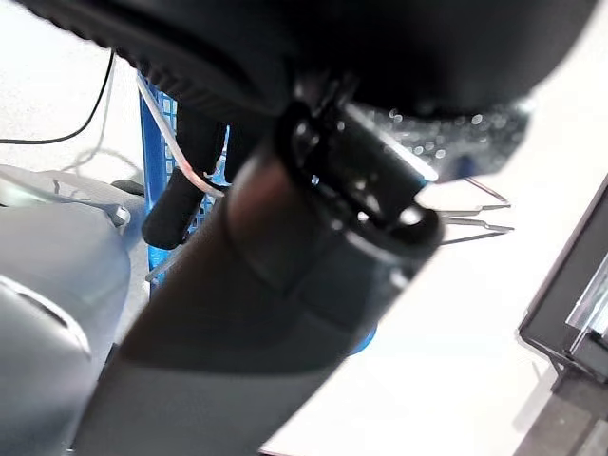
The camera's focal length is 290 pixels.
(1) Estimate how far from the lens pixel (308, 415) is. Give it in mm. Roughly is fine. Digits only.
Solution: 638
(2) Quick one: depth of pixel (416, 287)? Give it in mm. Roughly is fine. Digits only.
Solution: 667
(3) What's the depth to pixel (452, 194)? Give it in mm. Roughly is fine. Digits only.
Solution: 640
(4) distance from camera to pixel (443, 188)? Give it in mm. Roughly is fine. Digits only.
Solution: 629
